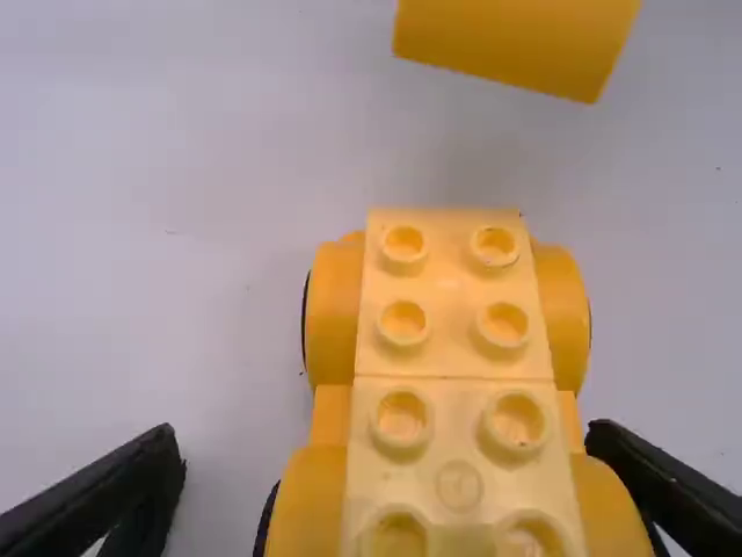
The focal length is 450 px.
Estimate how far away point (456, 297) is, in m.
0.080
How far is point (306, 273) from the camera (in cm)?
13.4
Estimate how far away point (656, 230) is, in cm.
13.9
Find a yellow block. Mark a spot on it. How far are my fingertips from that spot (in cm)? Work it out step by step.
Where the fingertips would meet: pixel (383, 447), depth ~ 9.5 cm
Yellow block: pixel (554, 46), depth ~ 6.9 cm
Forward = object depth - fingertip depth = 6.9 - 9.5 = -2.6 cm
Right of the fingertips ~ 2.6 cm
Down from the fingertips ~ -7.1 cm
Straight-line distance = sqrt(forward**2 + right**2 + down**2) = sqrt((-2.6)**2 + 2.6**2 + (-7.1)**2) = 8.0 cm
